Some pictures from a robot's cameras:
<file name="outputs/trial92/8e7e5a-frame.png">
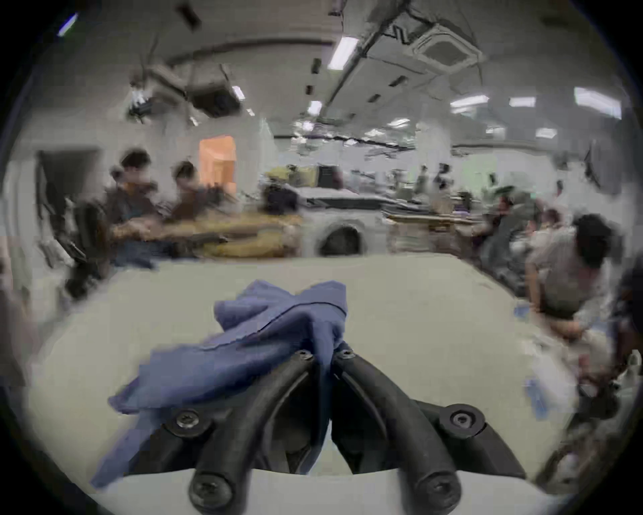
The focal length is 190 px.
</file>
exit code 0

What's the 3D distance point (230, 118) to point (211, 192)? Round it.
Around 5.2 meters.
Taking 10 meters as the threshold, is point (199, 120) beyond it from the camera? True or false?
False.
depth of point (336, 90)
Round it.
Around 4.1 meters.
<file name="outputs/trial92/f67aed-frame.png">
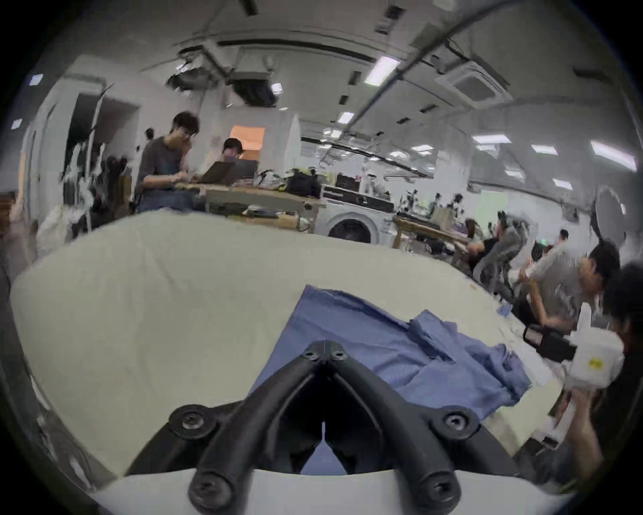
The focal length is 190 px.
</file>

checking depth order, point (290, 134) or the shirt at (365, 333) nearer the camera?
The shirt at (365, 333).
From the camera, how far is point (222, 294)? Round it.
Around 0.4 meters.
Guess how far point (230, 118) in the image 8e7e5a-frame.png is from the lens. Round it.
Around 4.3 meters.
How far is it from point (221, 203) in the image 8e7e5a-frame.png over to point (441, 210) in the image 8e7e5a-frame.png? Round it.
Around 1.6 meters.
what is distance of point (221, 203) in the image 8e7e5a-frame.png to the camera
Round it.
Around 1.1 meters.
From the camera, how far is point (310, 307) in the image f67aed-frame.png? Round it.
Around 0.4 meters.
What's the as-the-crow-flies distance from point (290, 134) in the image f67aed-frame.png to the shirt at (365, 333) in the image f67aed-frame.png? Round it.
Around 6.6 meters.
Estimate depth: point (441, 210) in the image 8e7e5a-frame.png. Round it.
Around 1.3 meters.
